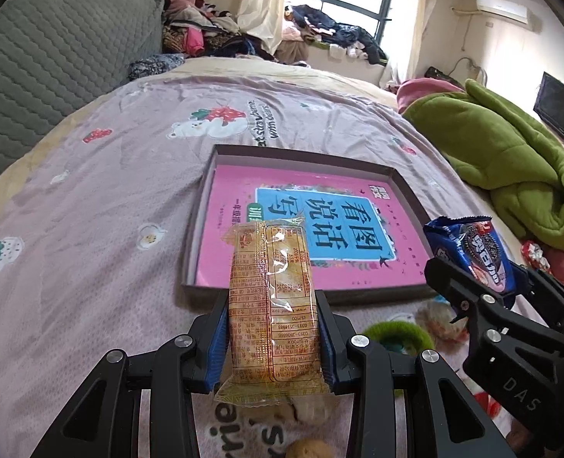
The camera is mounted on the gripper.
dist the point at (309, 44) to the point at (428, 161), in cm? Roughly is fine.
237 cm
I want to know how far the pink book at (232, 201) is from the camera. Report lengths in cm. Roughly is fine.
28 cm
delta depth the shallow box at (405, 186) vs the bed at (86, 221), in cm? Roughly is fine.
13 cm
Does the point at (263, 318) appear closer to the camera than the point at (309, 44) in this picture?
yep
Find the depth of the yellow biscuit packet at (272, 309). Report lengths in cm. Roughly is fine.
10 cm
